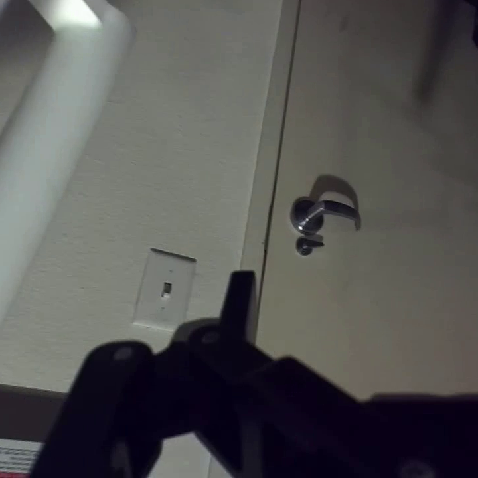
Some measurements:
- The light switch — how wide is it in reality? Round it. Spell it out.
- Eight centimetres.
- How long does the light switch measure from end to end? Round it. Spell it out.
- Twelve centimetres.
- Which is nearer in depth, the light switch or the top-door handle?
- The light switch.
